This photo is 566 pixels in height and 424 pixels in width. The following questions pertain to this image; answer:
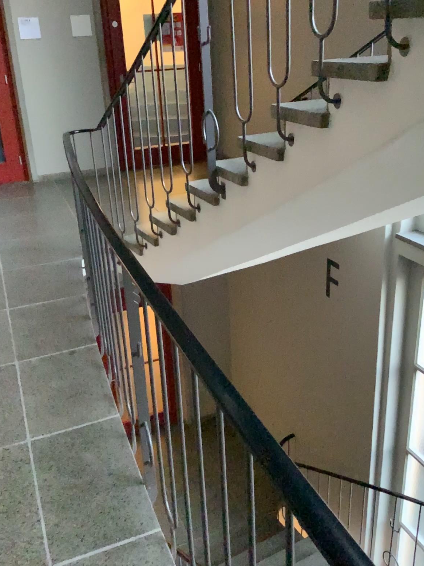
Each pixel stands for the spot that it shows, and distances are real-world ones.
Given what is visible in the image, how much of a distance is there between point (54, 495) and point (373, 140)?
165cm

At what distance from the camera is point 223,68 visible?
7.84 ft

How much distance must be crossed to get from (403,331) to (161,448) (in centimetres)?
339

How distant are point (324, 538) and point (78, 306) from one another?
2.91 metres

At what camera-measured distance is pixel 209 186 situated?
9.50ft

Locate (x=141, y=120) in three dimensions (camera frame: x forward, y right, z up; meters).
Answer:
(3.25, -0.40, 0.91)

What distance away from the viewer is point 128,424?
2366mm

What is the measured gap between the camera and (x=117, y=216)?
4.08m

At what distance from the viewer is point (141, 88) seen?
3.19 meters

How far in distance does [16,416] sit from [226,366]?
2.53 metres

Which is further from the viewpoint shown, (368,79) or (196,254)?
(196,254)

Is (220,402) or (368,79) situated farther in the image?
(368,79)

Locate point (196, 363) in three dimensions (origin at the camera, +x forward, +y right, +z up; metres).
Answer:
(1.23, -0.03, -0.17)

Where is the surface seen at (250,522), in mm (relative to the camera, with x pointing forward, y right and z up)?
(1110, 73, -450)

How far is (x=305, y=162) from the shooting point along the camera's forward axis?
212cm

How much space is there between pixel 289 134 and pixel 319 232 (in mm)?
717

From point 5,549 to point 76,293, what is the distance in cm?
197

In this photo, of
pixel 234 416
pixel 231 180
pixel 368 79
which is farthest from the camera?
pixel 231 180

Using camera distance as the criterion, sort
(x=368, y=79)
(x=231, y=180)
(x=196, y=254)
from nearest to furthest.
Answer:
1. (x=368, y=79)
2. (x=231, y=180)
3. (x=196, y=254)

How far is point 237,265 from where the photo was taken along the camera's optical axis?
139 inches

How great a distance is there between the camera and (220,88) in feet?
8.03

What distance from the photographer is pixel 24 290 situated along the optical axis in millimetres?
3826
